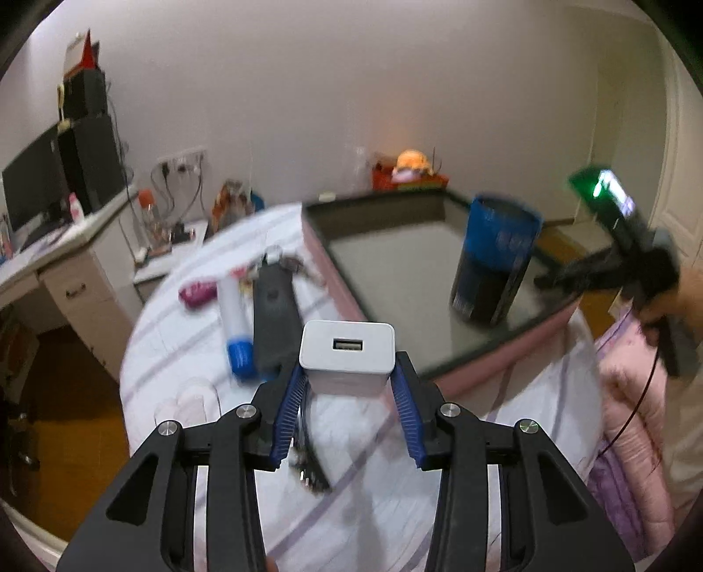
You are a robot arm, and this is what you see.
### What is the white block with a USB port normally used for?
charging devices

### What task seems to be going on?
Small items are being picked up with grippers, probably to be put in the open box.

### the shallow box located at (395, 263) or the white USB charger block located at (346, 352) nearer to camera
Answer in a sentence.
Looking at the shallow box located at (395, 263) and the white USB charger block located at (346, 352), the camera sits closer to the white USB charger block.

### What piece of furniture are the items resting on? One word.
table

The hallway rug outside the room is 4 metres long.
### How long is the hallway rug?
4 metres

